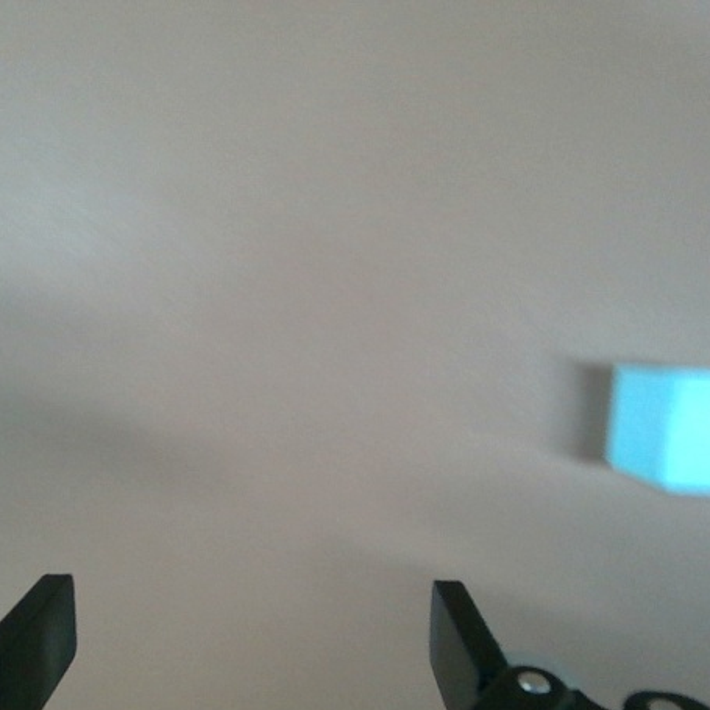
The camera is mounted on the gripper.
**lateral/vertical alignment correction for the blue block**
Right by 8.8 inches, up by 0.9 inches.

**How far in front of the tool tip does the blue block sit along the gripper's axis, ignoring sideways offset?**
6.3 inches.

